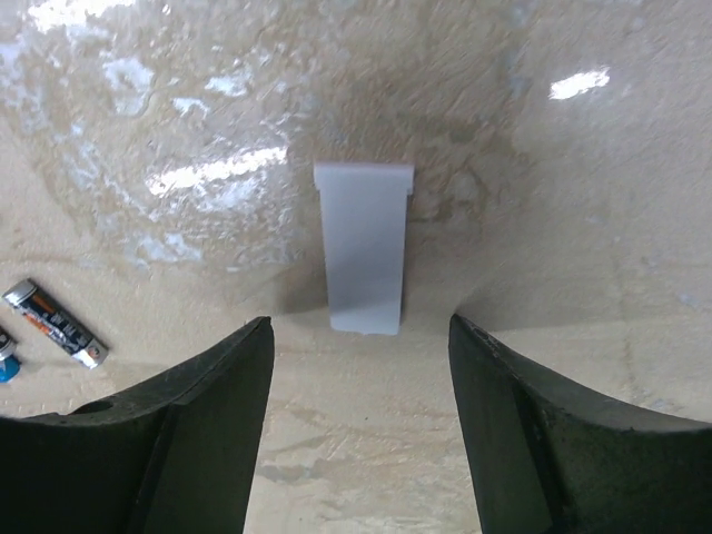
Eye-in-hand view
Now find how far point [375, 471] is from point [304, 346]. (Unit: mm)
It comes to 93 mm.
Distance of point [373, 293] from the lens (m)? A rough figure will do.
Approximately 0.15 m.
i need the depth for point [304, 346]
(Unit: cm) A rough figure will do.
Estimated at 17 cm.
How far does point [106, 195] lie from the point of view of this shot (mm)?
Around 134 mm.
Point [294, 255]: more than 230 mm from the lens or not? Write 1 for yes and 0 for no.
0
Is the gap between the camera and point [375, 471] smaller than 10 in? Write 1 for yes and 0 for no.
1
